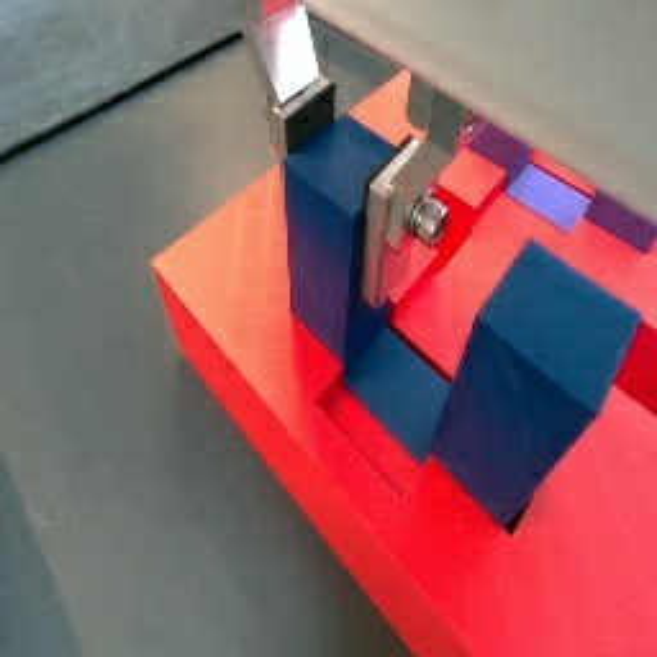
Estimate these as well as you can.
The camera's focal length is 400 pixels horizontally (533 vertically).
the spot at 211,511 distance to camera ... 185 mm.
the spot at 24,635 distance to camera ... 161 mm.
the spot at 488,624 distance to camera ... 115 mm.
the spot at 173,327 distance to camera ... 212 mm.
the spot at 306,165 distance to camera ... 133 mm.
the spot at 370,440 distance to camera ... 156 mm.
